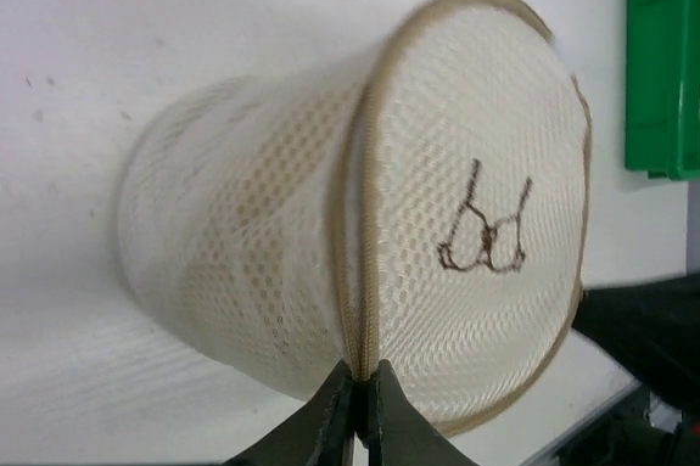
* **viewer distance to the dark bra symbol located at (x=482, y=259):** 17cm.
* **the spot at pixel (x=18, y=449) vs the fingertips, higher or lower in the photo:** Lower.
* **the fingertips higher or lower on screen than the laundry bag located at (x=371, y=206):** Lower.
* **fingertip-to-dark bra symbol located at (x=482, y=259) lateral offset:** 4cm to the right.
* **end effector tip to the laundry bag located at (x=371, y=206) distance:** 5cm.
